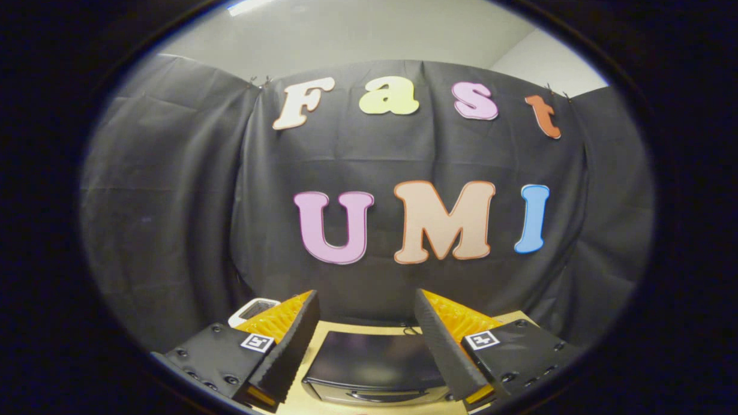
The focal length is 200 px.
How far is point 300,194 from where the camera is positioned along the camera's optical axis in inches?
27.40

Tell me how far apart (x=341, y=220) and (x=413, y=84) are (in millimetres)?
686

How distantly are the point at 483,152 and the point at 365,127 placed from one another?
1.444 feet

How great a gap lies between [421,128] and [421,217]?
0.360 m

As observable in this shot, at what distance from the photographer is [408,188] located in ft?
2.083

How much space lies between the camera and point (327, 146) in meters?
0.682

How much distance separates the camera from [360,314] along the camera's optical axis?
0.670 meters

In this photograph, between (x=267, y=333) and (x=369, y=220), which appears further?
(x=369, y=220)

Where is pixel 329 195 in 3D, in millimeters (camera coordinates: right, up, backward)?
(-140, 48, -680)

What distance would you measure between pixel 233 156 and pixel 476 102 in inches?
42.12

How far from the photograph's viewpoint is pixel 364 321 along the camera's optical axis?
667 millimetres

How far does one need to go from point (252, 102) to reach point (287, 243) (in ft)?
2.784

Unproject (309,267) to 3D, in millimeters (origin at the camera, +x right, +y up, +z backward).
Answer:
(-226, -259, -694)

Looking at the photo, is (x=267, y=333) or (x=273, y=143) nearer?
(x=267, y=333)

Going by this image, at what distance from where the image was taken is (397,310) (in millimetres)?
649

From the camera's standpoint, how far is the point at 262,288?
0.731 m

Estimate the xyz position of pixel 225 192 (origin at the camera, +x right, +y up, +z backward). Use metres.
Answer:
(-0.623, 0.081, -0.688)

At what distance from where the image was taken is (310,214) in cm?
69.0

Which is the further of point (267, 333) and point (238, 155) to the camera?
point (238, 155)

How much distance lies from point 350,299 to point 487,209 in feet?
2.064

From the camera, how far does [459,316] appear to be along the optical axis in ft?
0.287
